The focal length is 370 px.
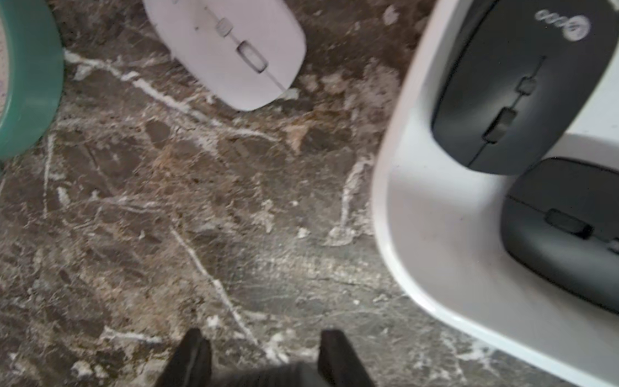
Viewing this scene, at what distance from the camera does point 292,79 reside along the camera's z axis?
18.8cm

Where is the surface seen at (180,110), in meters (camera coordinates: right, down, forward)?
(-0.077, -0.047, 0.210)

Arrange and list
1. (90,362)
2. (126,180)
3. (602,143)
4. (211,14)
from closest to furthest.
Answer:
1. (211,14)
2. (602,143)
3. (126,180)
4. (90,362)

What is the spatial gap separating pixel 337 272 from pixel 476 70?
0.126m

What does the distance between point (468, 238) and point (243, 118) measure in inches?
5.34

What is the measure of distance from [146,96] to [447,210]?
0.182 metres

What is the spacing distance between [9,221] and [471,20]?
0.986 ft

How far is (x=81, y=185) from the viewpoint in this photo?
227 millimetres

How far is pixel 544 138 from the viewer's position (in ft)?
0.578

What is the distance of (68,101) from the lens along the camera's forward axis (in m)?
0.212

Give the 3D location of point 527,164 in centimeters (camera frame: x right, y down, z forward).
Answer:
(9.9, -1.4, 18.4)

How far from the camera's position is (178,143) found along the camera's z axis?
215 millimetres

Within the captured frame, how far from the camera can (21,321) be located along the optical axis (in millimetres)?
257

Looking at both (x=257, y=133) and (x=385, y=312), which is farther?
(x=385, y=312)

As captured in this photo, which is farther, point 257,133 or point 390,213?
point 257,133

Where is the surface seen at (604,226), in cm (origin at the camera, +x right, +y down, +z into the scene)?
(12.9, 1.2, 18.5)

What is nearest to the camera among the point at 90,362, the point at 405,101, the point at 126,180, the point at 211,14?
the point at 405,101

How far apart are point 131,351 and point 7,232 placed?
0.377ft

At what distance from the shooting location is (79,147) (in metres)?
0.220

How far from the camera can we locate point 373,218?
15.1 centimetres

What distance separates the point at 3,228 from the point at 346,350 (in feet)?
0.873

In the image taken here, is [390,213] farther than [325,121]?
No

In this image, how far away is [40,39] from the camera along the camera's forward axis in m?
0.184
